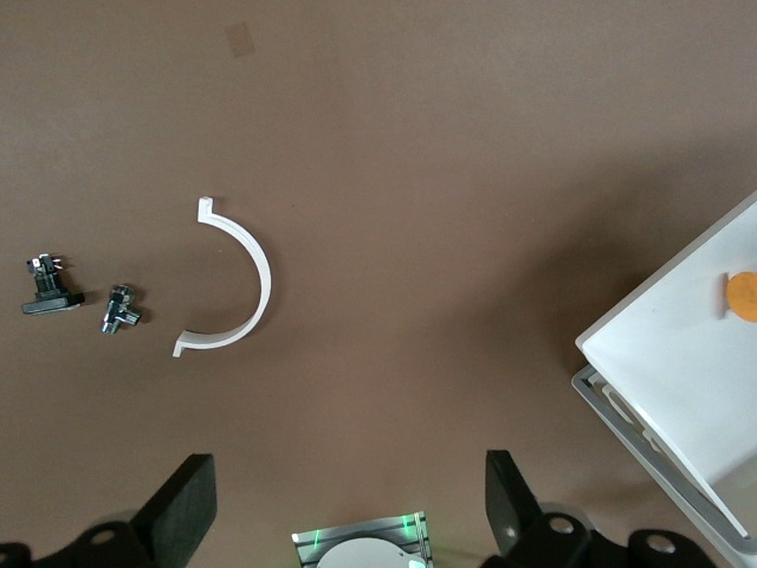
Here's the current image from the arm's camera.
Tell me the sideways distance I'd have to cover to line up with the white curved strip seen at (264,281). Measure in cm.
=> 12.6 centimetres to the left
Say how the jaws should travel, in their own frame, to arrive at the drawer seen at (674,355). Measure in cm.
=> 28.6 centimetres to the right / 2.4 centimetres down / 26.5 centimetres forward
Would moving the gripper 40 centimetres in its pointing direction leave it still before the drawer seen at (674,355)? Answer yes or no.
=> No
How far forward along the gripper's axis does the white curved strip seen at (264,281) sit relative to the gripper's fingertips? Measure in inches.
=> ~14.5 inches
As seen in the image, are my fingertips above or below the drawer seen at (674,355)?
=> Below
